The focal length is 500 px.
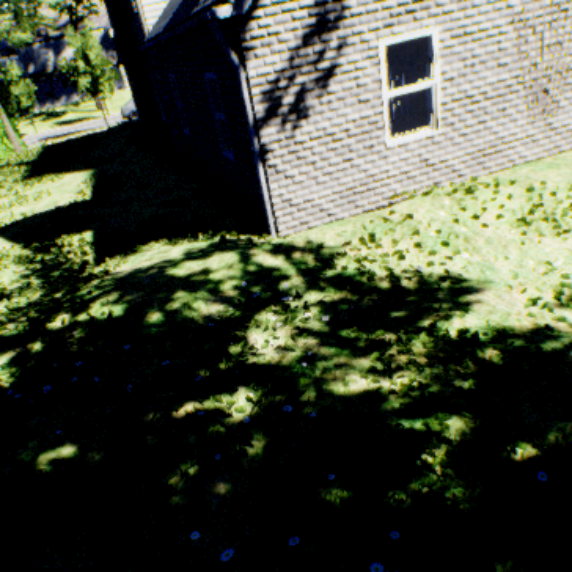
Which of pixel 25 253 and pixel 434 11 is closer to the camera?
pixel 434 11

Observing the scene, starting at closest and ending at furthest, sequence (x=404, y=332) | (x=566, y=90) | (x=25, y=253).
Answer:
(x=404, y=332), (x=566, y=90), (x=25, y=253)

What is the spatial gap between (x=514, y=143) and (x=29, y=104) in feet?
162

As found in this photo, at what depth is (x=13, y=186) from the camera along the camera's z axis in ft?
63.4

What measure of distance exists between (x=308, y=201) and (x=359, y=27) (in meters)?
2.60

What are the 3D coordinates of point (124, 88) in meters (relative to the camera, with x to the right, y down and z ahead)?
(-20.67, -24.95, 65.83)

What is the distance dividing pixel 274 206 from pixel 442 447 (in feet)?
17.2

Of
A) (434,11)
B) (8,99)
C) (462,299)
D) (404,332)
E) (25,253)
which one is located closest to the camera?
(404,332)

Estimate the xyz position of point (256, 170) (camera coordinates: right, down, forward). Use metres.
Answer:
(-0.47, -1.79, 8.09)

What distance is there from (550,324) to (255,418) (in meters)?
3.15

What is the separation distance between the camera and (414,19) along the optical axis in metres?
8.03

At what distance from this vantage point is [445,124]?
8849 millimetres

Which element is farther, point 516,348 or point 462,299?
point 462,299

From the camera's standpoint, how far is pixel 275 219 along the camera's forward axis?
331 inches

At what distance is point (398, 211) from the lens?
7.94 metres

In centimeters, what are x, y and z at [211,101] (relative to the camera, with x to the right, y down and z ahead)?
(-150, -364, 1031)

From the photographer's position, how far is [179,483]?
4.07 metres

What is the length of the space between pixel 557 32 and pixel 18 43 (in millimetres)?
30593

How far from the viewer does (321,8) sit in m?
7.51

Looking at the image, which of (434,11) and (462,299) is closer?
(462,299)

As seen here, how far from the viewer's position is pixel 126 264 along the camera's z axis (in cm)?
865

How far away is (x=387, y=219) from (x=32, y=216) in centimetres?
1086

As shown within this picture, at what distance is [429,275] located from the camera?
255 inches
